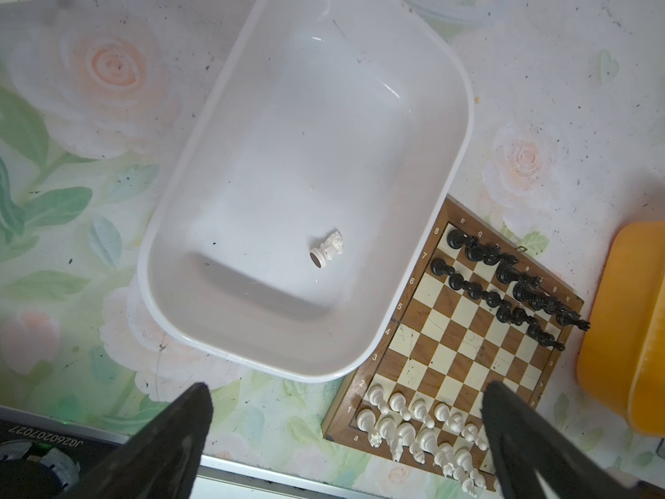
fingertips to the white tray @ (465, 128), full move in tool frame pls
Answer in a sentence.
The TCP reaches the white tray @ (465, 128) after a tool-frame translation of 9.1 cm right, 6.4 cm up and 16.2 cm forward.
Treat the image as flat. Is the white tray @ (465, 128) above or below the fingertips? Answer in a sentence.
The white tray @ (465, 128) appears above the fingertips in the image.
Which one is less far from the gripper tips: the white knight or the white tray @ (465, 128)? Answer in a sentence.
The hand is nearer to either the white knight or the white tray, and that one is the white knight.
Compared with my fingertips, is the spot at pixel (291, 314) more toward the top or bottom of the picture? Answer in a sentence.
The spot at pixel (291, 314) is nearer the top of the picture than the fingertips.
